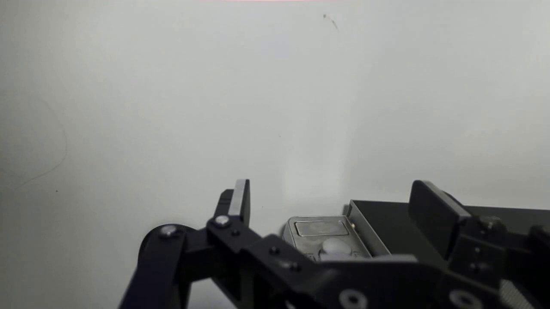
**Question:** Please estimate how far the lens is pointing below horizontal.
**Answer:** 67 degrees

